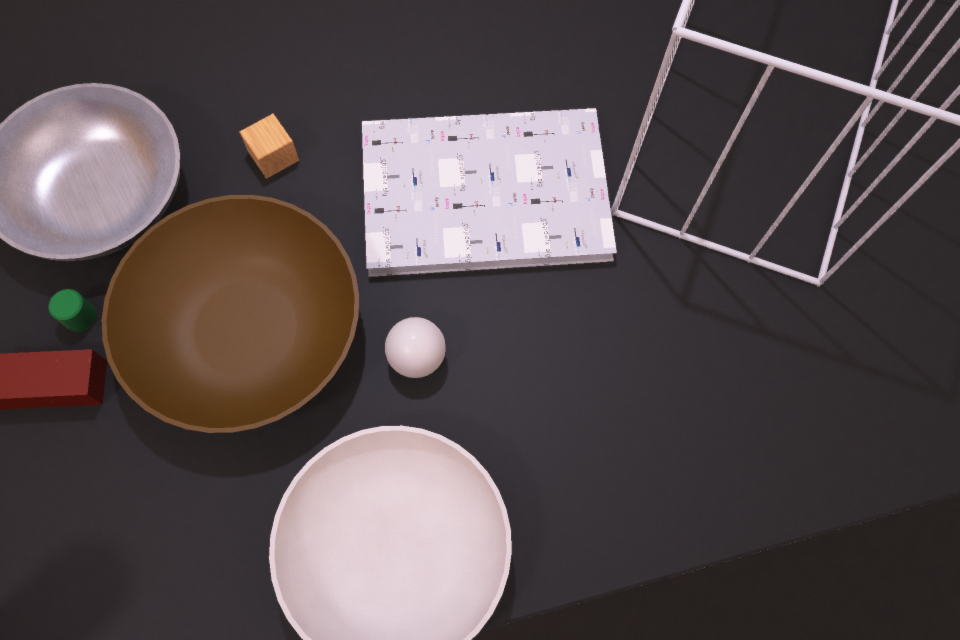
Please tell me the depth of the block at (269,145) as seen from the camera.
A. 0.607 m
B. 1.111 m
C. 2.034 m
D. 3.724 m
A
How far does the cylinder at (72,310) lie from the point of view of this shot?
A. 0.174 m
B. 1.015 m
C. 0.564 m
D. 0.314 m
C
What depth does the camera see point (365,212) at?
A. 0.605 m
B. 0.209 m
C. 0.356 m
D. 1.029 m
A
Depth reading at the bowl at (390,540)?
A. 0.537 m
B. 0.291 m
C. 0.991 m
A
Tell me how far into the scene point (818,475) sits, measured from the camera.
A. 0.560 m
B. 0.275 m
A
